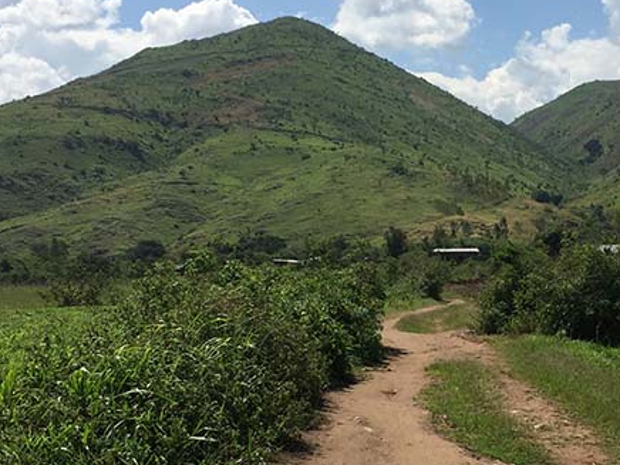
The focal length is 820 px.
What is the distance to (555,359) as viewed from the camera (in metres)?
21.6

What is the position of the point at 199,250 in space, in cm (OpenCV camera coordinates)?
(-288, 54, 2262)

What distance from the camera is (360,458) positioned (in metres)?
11.9

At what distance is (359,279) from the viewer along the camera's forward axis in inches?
1182

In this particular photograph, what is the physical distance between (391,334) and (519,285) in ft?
19.3

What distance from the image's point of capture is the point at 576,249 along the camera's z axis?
97.8ft

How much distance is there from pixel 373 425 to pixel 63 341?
5.32m

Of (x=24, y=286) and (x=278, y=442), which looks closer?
(x=278, y=442)

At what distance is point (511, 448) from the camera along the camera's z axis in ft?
39.4

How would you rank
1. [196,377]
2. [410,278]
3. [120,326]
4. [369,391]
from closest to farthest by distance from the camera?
[196,377]
[120,326]
[369,391]
[410,278]

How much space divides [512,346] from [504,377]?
7280mm

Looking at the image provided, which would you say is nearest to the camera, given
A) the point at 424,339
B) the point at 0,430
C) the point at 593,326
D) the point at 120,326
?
the point at 0,430

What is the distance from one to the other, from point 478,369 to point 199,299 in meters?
8.50

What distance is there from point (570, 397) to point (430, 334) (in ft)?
65.8

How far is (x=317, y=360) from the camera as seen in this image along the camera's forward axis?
16.4 metres

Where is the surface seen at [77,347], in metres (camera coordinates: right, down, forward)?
(-3.39, 1.74, 12.64)

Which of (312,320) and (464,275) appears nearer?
(312,320)

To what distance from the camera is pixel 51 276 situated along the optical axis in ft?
246

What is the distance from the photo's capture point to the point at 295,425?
12796mm

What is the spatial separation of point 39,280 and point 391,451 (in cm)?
6811

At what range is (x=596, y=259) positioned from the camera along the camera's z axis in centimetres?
2775

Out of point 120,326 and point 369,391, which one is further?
point 369,391

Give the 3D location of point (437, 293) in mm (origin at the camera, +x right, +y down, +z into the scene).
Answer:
(9539, 4618, 60000)
